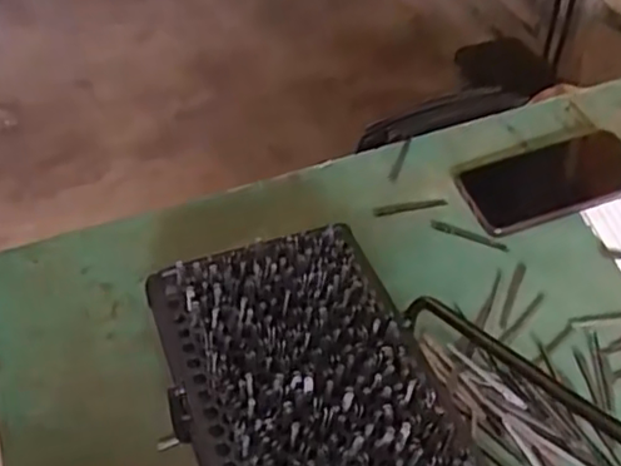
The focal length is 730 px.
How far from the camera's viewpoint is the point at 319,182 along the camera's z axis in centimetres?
64.2

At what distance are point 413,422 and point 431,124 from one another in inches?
14.23

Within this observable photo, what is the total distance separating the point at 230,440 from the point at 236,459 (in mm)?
12

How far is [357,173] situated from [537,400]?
0.831 ft

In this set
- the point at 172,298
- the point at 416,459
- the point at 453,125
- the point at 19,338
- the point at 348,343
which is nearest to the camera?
the point at 416,459

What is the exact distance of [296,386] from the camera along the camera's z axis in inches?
16.39

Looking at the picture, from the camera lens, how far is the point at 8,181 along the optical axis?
150.8 centimetres

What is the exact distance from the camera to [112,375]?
52.1 cm

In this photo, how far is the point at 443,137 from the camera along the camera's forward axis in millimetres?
692

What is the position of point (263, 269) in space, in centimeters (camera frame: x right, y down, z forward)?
(-3.0, 2.4, 47.4)

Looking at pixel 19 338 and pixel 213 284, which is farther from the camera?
pixel 19 338

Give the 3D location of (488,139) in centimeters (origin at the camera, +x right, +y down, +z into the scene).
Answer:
(17.0, -8.9, 68.5)

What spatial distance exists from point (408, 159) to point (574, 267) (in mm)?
177

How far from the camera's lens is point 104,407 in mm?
503

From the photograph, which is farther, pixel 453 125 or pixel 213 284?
pixel 453 125

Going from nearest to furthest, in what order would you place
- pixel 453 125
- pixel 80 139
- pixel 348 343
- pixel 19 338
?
pixel 348 343 → pixel 19 338 → pixel 453 125 → pixel 80 139

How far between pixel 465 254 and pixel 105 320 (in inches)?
11.24

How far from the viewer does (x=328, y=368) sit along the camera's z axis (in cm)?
42.5

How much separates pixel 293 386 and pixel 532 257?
0.879 ft

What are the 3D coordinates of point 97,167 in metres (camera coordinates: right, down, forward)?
(-0.446, -0.139, 1.546)

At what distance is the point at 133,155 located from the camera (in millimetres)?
1563

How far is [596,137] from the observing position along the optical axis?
0.67 m
